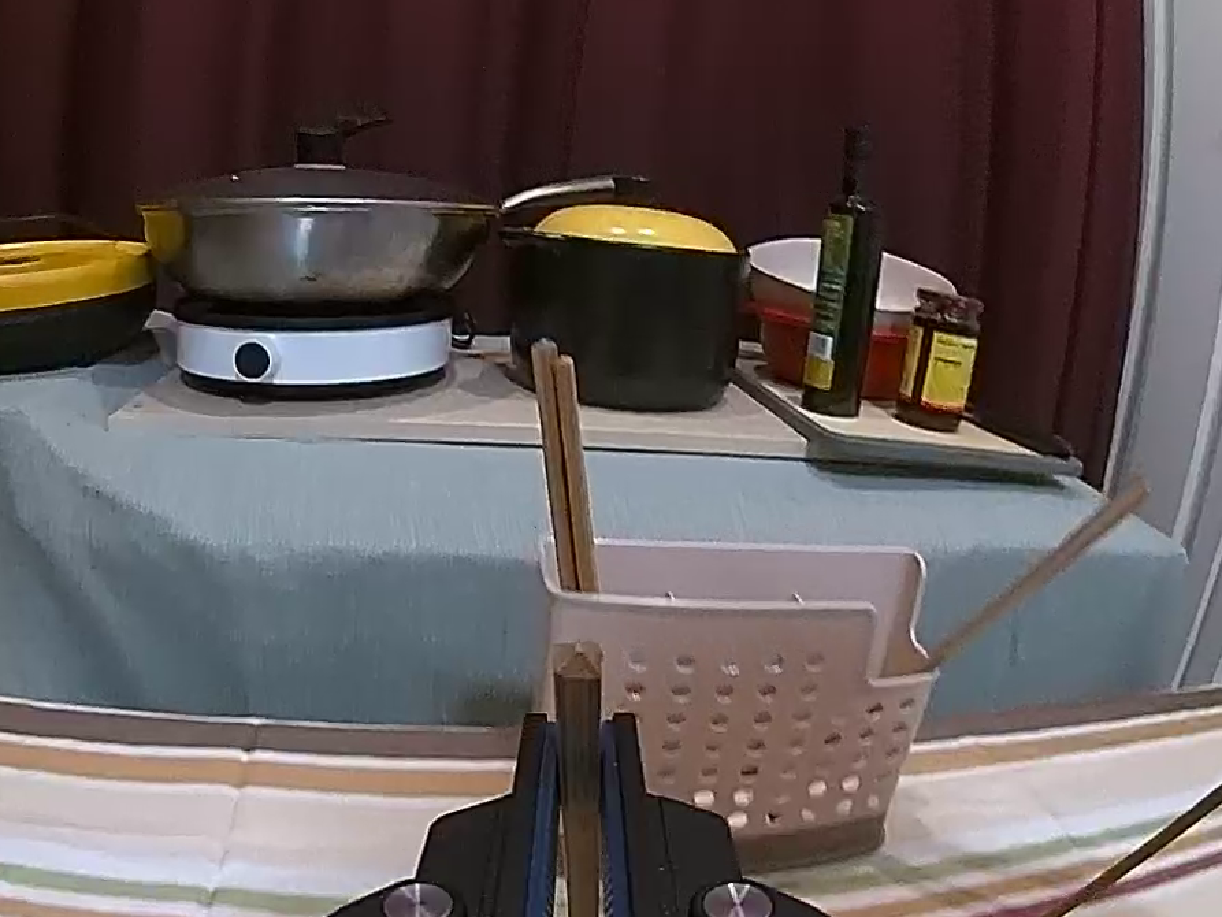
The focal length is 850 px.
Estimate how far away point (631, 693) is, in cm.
34.4
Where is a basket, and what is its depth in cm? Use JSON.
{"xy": [773, 678], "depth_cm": 34.3}
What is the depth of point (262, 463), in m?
0.581
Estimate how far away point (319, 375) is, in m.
0.631
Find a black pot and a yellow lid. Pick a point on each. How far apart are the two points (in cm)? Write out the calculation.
Black pot: at (645, 319), depth: about 69.7 cm
Yellow lid: at (645, 227), depth: about 68.0 cm
Difference in the image plane: about 7.7 cm
Depth difference = 69.7 - 68.0 = 1.7 cm
Total distance = sqrt(difference in the image plane^2 + depth difference^2) = sqrt(7.7^2 + 1.7^2) = 7.9 cm
